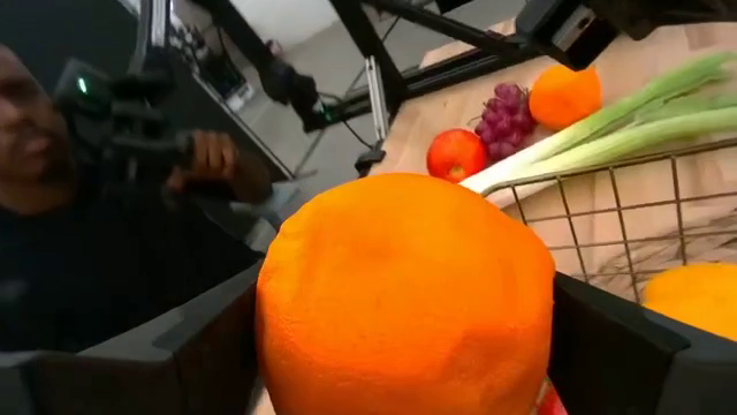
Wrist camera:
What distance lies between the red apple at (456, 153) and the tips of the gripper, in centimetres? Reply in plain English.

The red apple at (456, 153) is located 34.7 centimetres from the end effector's fingertips.

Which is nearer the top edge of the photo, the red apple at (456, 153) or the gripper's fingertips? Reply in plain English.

The red apple at (456, 153) is nearer the top of the photo than the gripper's fingertips.

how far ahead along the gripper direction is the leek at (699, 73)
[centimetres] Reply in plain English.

Moving straight along its axis, the tool tip reaches the level of the leek at (699, 73) after 29.2 centimetres.

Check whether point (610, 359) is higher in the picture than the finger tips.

No.

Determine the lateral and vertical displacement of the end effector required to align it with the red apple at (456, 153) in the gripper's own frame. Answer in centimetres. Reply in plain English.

The alignment correction needed for the red apple at (456, 153) in the end effector's frame is 9.5 centimetres to the right and 3.6 centimetres down.

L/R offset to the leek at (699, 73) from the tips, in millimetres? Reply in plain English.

Centering the tool tip on the leek at (699, 73) calls for a sideways translation of 318 millimetres to the right.

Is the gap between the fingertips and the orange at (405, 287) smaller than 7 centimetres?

yes

